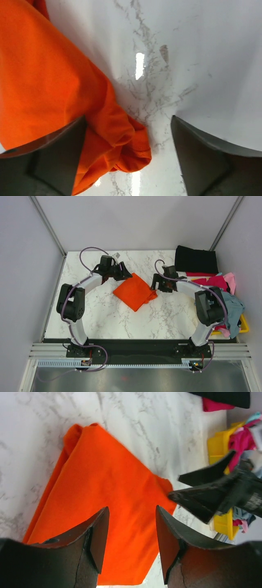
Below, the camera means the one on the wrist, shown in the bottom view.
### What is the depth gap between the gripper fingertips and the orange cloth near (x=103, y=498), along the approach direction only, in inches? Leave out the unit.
1.8

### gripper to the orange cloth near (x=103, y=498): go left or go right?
left

